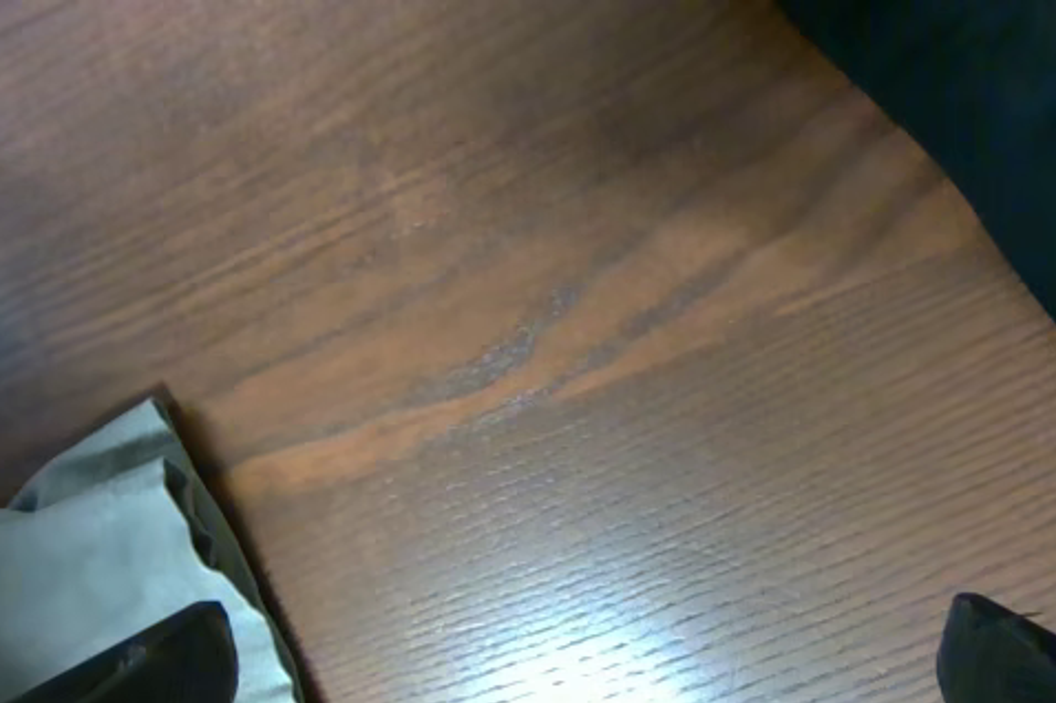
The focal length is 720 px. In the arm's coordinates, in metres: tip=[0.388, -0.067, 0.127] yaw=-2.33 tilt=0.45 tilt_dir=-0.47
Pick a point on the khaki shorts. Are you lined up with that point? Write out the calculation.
Khaki shorts: at (80, 531)
Spot straight below the gripper: (641, 504)
Offset right in the picture ≈ -0.203 m
Offset up in the picture ≈ -0.015 m
Picture right, in the arm's axes = (cos(yaw), sin(yaw)) = (cos(-2.33), sin(-2.33)) = (-0.688, -0.725)
Picture up, in the arm's axes = (-sin(yaw), cos(yaw)) = (0.725, -0.688)
Move = offset right × picture right + offset up × picture up = -0.203 × (-0.688, -0.725) + (-0.015) × (0.725, -0.688) = (0.129, 0.157) m
Goal = tip + move = (0.388, -0.067) + (0.129, 0.157) = (0.517, 0.090) m
Distance to move = √(0.129² + 0.157²) = 0.203 m
Lined up (within 0.02 m)? 0.203 ≥ 0.02, so no
